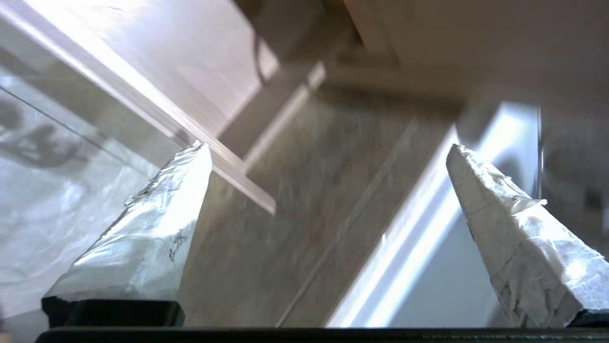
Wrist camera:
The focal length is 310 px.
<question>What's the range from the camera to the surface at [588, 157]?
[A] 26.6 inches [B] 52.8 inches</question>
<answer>[A]</answer>
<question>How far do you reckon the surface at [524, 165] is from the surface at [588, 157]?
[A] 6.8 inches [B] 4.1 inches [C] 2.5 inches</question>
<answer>[A]</answer>
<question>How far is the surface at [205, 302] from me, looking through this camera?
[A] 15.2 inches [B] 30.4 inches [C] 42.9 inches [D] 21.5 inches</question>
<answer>[D]</answer>
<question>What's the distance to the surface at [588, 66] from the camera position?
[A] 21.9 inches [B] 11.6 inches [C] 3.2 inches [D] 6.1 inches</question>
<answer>[B]</answer>
